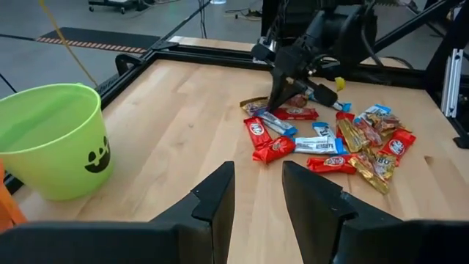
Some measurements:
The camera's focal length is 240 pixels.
The photo shows the candy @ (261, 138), relative to the green bucket @ (54, 142), on the right.
toward the green bucket @ (54, 142), the camera-relative depth direction for the candy: closer
